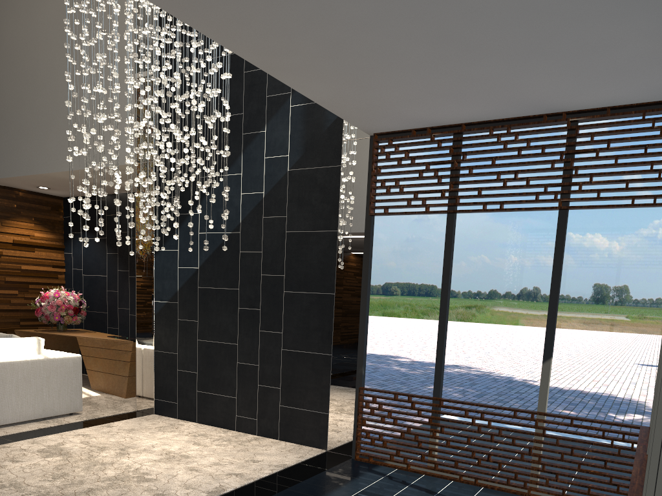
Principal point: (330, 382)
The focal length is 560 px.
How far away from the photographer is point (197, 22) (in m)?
2.84

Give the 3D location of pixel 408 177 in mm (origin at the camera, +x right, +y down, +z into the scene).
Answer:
(637, -1688, 4597)

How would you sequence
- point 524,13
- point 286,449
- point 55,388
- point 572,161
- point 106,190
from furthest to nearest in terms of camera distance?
point 106,190
point 55,388
point 286,449
point 572,161
point 524,13

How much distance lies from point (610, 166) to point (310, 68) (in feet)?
6.87

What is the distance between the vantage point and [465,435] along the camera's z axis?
176 inches

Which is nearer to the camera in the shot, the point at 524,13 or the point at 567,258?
the point at 524,13

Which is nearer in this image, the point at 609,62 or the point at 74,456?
the point at 609,62

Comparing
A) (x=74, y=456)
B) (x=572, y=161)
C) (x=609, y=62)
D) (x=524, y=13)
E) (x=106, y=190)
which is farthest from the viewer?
(x=106, y=190)

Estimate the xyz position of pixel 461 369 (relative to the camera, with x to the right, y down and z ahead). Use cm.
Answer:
(106, -10, 454)

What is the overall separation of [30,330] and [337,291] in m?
5.44

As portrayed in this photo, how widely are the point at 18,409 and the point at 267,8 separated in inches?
181

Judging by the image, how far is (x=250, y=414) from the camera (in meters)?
5.72

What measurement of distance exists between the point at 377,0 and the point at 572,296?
2.43m

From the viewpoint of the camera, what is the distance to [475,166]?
13.8ft

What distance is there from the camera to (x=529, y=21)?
8.75 ft

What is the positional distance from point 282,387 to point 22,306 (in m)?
5.33

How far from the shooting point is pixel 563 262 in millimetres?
4067

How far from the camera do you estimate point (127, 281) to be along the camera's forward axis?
8.31m

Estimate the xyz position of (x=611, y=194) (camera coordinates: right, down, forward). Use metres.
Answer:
(1.94, -1.30, 3.87)

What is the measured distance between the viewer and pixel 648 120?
362 cm

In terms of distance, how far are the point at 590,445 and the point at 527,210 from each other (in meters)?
1.79

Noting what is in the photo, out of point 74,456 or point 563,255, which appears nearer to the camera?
point 563,255

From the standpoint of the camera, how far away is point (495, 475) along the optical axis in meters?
4.38
